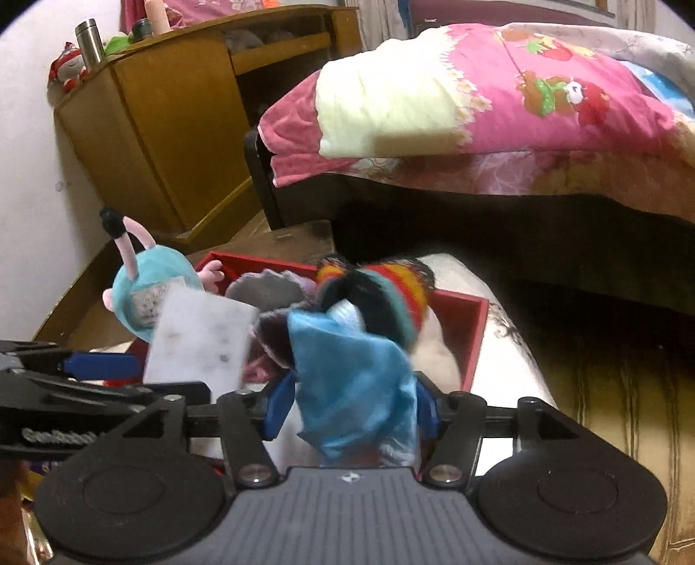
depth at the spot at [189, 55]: 54.3 cm
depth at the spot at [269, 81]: 112.8 cm
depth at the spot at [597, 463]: 4.9 cm
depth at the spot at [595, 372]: 47.3 cm
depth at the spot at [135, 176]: 63.7 cm
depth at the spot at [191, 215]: 74.6 cm
